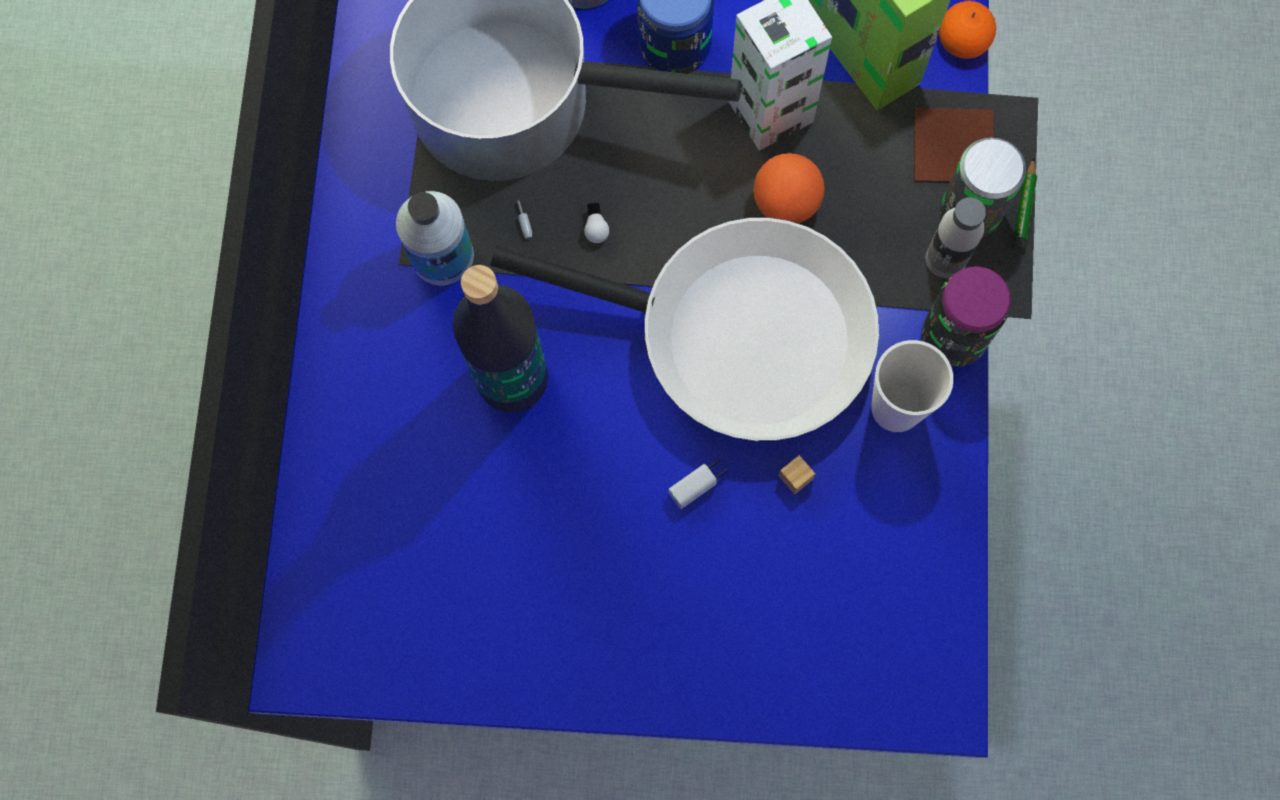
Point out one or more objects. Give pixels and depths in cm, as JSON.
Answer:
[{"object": "charger", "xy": [694, 485], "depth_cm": 153.8}, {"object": "bottle", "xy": [499, 342], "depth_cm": 138.5}]

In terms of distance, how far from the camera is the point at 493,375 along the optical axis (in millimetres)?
1449

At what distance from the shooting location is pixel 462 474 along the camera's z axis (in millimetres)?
1568

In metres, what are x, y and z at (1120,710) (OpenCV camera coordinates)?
(0.739, 0.477, 2.328)

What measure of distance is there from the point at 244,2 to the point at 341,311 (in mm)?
1271

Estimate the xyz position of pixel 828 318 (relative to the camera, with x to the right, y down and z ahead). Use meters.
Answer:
(0.199, -0.086, 1.599)

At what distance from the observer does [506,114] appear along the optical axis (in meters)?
1.666

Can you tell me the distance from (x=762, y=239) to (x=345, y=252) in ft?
1.471

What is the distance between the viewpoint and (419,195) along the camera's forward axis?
1.497m

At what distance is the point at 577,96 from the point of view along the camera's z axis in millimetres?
1590

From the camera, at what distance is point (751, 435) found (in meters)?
1.530

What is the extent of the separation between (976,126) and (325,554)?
0.833 m

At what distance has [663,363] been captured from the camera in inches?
61.60

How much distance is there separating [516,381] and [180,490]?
115.4 centimetres

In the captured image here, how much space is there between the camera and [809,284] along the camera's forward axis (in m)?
1.609

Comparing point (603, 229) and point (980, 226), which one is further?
point (603, 229)

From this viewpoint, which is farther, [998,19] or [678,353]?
[998,19]
